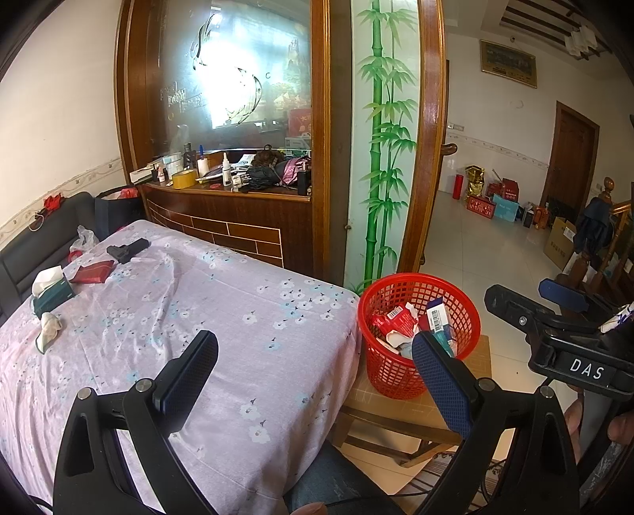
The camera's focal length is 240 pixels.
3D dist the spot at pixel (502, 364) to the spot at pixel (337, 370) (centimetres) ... 131.6
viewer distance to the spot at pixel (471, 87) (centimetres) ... 236.6
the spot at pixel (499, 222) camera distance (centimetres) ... 261.7
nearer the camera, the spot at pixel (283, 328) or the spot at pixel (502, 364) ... spot at pixel (283, 328)
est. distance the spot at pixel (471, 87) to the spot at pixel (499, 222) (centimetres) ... 211.0
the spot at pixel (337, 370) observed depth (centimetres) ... 34.6
